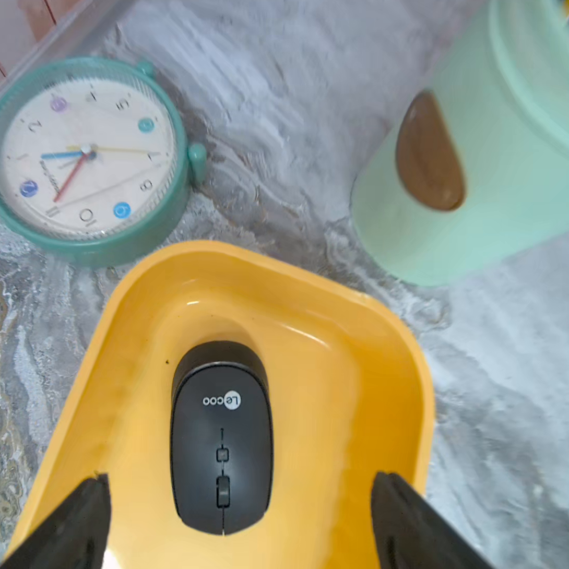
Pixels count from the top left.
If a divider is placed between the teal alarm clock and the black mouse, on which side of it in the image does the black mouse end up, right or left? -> Right
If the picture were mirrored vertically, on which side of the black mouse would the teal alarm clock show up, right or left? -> Left
